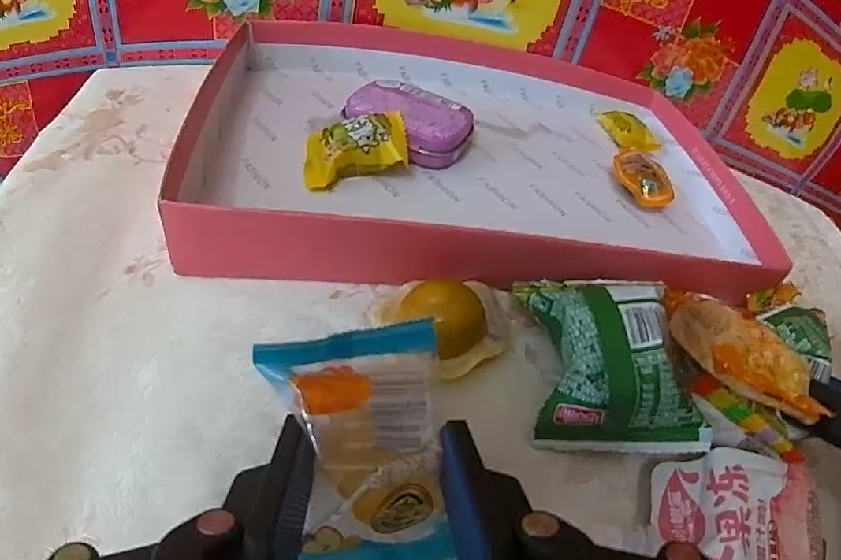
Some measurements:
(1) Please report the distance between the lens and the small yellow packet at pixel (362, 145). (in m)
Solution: 0.18 meters
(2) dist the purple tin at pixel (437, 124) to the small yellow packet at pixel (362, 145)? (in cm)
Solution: 4 centimeters
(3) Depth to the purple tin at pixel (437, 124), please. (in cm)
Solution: 20 centimeters
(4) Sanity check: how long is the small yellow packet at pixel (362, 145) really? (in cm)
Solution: 4 centimeters
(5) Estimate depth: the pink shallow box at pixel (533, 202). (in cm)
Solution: 21 centimeters
